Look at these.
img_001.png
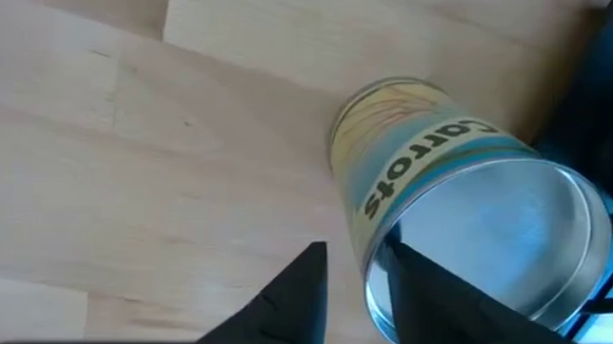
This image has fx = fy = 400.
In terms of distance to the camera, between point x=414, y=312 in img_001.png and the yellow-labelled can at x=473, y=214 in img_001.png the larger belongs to the yellow-labelled can at x=473, y=214 in img_001.png.
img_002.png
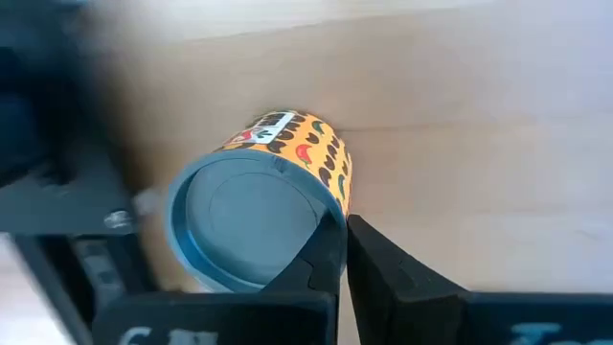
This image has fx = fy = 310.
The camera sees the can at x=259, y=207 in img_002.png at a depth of 0.11 m.
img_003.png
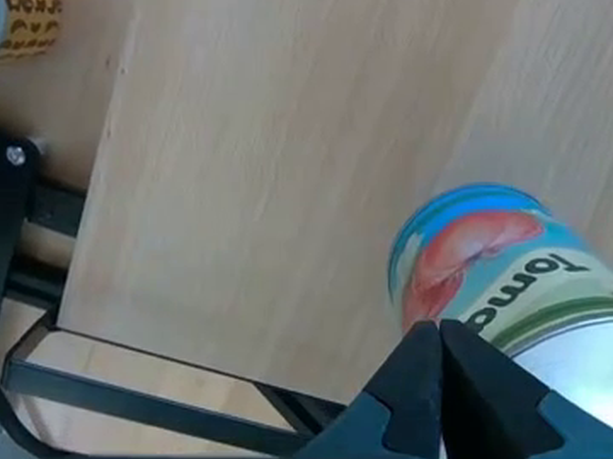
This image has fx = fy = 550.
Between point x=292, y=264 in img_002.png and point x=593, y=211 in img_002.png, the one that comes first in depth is point x=292, y=264 in img_002.png.
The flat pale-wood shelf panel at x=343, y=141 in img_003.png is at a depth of 0.19 m.
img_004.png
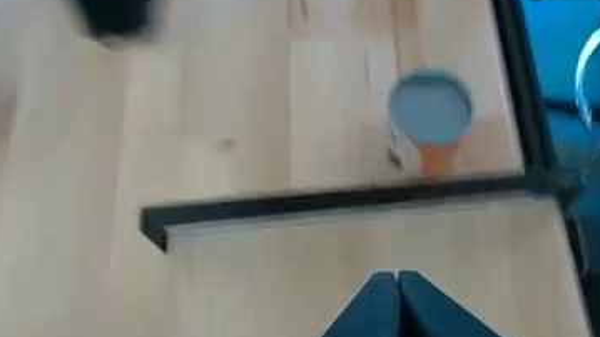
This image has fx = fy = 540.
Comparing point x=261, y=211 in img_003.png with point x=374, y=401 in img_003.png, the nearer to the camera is point x=374, y=401 in img_003.png.
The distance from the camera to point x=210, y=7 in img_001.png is 0.16 m.
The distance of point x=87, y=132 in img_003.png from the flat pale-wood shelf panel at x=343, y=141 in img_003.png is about 0.21 m.
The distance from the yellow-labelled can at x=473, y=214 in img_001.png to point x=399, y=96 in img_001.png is 0.06 m.
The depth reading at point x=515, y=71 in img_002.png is 0.12 m.
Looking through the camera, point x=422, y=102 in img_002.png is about 0.14 m away.
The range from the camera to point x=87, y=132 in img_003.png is 0.34 m.
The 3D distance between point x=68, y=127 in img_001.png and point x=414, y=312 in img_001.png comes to 0.17 m.
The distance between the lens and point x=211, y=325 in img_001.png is 0.23 m.
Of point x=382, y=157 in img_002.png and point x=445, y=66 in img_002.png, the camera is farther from point x=382, y=157 in img_002.png.
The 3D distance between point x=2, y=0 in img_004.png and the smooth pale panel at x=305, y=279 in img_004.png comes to 0.45 m.
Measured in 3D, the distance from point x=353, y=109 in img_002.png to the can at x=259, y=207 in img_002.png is 0.06 m.
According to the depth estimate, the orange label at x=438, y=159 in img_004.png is 0.41 m from the camera.
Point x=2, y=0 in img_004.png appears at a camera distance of 0.54 m.
